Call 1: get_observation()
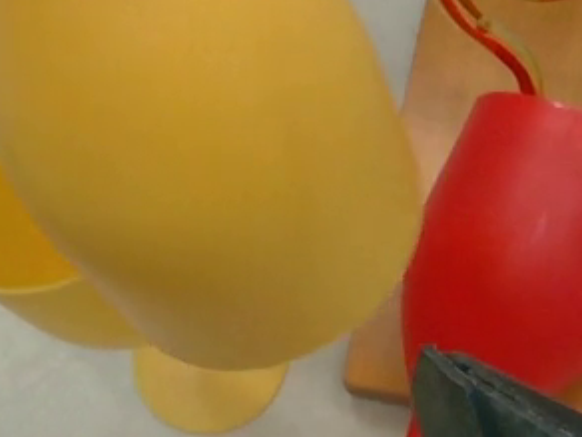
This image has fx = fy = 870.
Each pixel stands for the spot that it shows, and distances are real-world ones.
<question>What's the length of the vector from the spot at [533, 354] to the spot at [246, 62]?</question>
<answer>18.4 cm</answer>
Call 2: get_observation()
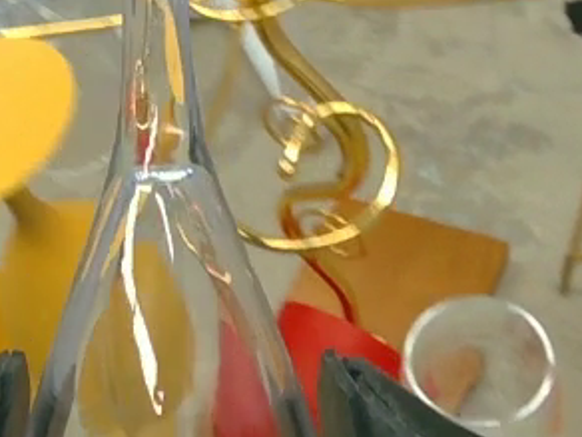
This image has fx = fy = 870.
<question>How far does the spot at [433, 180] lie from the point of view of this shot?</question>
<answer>64.0 cm</answer>
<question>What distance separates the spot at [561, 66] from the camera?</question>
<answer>68.3 cm</answer>
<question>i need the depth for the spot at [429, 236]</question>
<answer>59.2 cm</answer>
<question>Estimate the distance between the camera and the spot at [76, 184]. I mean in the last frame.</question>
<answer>69.0 cm</answer>
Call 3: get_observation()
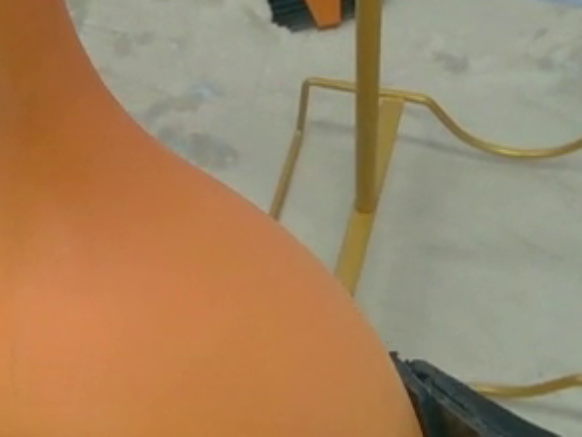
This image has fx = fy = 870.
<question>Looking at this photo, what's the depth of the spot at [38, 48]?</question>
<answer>8.0 cm</answer>
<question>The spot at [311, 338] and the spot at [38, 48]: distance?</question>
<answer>4.1 cm</answer>
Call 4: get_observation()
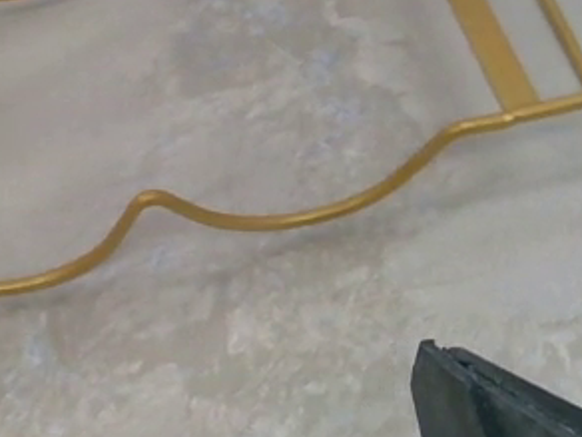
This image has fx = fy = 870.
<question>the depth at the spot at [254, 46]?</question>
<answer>35.8 cm</answer>
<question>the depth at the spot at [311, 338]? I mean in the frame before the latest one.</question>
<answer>9.4 cm</answer>
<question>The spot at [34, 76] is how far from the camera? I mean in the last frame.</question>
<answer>35.5 cm</answer>
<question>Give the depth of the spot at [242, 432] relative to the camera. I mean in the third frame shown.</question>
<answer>8.5 cm</answer>
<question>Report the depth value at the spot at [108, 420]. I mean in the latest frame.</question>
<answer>27.8 cm</answer>
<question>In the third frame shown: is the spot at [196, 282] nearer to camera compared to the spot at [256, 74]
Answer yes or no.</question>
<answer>Yes</answer>
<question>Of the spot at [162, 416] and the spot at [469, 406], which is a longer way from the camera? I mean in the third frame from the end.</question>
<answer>The spot at [469, 406]</answer>
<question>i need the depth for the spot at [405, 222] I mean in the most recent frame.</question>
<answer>31.3 cm</answer>
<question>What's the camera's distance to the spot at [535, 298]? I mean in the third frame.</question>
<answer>46.7 cm</answer>
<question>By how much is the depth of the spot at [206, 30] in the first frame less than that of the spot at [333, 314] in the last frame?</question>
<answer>16.3 cm</answer>
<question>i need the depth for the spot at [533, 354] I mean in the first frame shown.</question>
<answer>28.7 cm</answer>
